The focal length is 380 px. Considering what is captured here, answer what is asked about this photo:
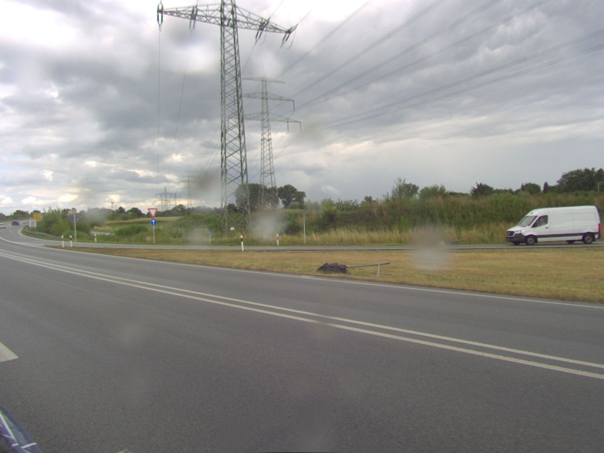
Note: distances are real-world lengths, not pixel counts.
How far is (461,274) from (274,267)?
717cm

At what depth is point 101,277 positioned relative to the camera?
12.7m

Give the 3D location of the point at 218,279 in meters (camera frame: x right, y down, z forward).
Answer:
(-2.57, 1.59, 11.57)

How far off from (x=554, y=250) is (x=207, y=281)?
66.6 ft

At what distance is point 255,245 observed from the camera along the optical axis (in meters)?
36.9

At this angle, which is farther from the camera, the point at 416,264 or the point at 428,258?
the point at 428,258

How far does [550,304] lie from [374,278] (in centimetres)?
538

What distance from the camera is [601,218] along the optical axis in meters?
26.4

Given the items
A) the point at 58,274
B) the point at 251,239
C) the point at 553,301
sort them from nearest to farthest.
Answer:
the point at 553,301
the point at 58,274
the point at 251,239

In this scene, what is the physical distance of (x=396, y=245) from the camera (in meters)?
30.5

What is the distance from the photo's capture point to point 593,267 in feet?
44.4

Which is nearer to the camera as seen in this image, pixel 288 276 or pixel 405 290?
pixel 405 290

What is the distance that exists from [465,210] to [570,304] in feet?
109

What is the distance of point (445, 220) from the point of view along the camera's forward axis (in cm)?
3756

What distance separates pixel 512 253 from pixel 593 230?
991cm

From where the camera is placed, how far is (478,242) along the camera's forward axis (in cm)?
3239

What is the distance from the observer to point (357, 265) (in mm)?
15251

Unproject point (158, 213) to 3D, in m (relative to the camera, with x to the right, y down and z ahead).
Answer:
(-15.02, -1.36, 39.22)

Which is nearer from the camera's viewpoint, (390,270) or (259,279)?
(259,279)

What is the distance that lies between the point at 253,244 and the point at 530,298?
3065cm

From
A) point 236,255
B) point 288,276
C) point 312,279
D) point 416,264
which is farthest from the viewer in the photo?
point 236,255

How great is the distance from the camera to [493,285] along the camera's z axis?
32.9 feet

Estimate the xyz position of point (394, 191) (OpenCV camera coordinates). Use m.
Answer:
(18.16, -6.62, 74.25)
